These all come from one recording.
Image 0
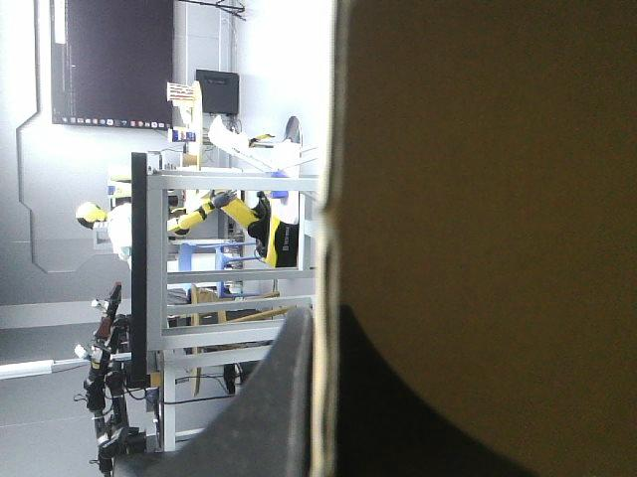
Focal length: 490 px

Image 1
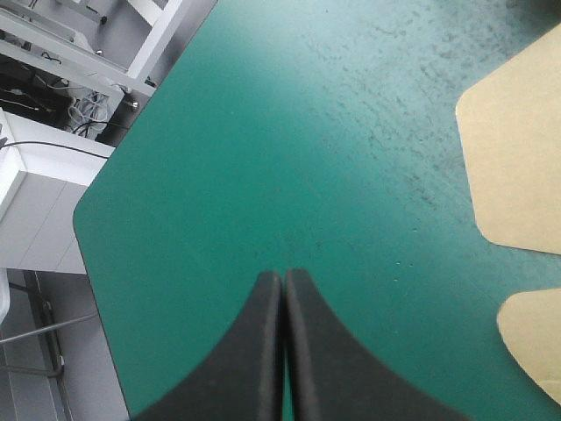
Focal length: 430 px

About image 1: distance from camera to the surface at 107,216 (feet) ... 2
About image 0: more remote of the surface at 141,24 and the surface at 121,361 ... surface at 141,24
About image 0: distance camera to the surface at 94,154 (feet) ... 16
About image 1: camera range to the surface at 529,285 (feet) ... 1
